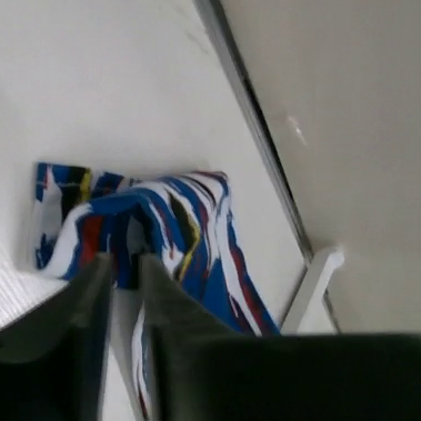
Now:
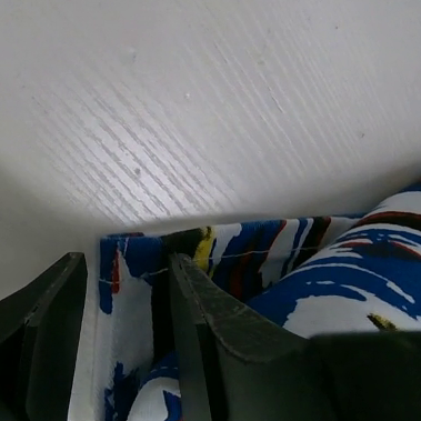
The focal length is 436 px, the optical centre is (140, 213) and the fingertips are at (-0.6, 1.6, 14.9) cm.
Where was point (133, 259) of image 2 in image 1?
[55, 173]
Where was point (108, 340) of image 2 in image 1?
[39, 218]
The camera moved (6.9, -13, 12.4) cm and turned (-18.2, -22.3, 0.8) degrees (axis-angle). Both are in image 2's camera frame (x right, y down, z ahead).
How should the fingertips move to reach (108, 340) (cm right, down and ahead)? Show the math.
In image 1: (39, 218)
Lens distortion: small
With the camera's turn undone = (39, 218) rotated by (18.2, 22.3, -0.8) degrees = (211, 74)
Parallax in y = 74 - 340 = -266 px
Pixels from centre = 74 - 213 = -139 px
Depth = (focal length · move down - pixels from centre · move ahead) / parallax = (436 · (-13) - (-139) · 12.4) / (-266) = (-5668 - (-1723.6)) / (-266) = -3944.4 / (-266) = 14.8 cm
Right of the camera = (x - centre x) · depth / focal length = (108 - 140) · 14.8 / 436 = -1.1 cm
Down from the camera = (y - centre y) · depth / focal length = (340 - 213) · 14.8 / 436 = 4.3 cm
From the fingertips = (right, down, depth) - fingertips = (-1.1, 4.3, 14.8) - (-0.6, 1.6, 14.9) = (-0.5, 2.7, -0.1) cm
Is that point where the fingertips would close? maybe
